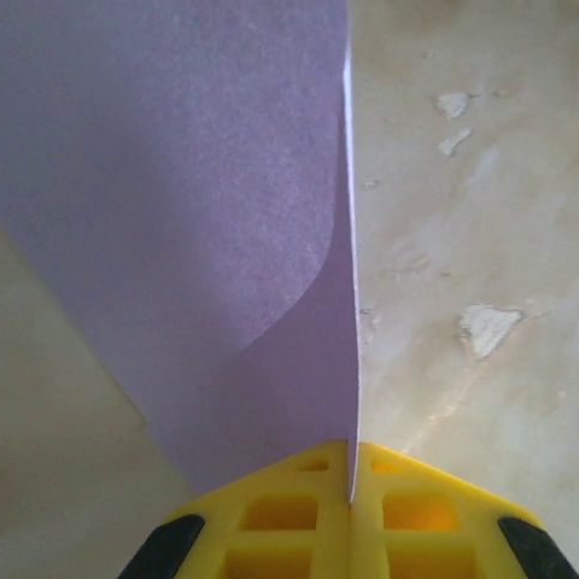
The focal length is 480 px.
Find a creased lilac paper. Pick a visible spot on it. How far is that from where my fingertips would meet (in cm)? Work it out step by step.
Where the fingertips would meet: at (350, 466), depth ≈ 9.4 cm
Creased lilac paper: at (157, 144), depth ≈ 10.1 cm
Ahead = object depth − fingertip depth = 10.1 − 9.4 = 0.7 cm
Right of the fingertips ≈ -4.1 cm
Down from the fingertips ≈ -6.6 cm
Total distance = √(ahead² + right² + down²) = √(0.7² + (-4.1)² + (-6.6)²) = 7.8 cm
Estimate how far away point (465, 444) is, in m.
0.12
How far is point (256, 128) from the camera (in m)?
0.10
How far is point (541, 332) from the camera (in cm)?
12.1
